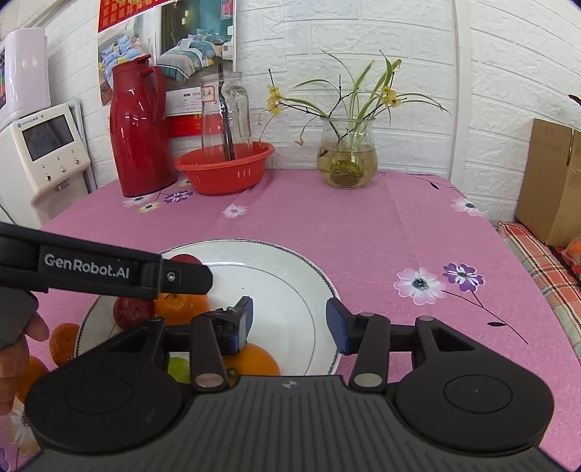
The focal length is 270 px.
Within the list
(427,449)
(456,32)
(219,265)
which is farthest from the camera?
(456,32)

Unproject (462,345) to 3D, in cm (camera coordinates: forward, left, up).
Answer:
(6.5, -5.2, -3.3)

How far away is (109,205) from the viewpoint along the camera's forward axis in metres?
0.471

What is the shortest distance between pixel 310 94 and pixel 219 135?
0.635 feet

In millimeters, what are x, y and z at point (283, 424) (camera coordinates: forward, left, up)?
(41, 1, -35)

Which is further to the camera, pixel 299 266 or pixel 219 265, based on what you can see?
pixel 219 265

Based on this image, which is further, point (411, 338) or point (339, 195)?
point (339, 195)

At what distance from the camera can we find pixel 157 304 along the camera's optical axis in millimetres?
177

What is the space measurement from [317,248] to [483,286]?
0.603 feet

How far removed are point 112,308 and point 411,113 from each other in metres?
0.562

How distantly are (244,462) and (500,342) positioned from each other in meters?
0.223

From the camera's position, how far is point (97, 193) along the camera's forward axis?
557 mm

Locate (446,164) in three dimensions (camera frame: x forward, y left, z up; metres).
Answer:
(0.491, -0.328, 0.151)

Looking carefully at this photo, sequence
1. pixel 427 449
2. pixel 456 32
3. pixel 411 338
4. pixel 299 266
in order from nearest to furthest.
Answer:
pixel 427 449
pixel 411 338
pixel 299 266
pixel 456 32

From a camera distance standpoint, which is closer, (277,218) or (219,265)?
(219,265)

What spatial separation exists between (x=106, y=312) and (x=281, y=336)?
0.490 ft

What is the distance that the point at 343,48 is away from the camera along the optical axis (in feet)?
1.367

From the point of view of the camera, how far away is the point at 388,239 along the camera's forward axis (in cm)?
30.3

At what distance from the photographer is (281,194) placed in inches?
17.25

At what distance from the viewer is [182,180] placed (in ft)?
1.826

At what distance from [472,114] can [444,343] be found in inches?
21.75

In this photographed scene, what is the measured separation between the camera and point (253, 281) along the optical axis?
23.6 cm

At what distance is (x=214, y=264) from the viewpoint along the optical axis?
25.2cm
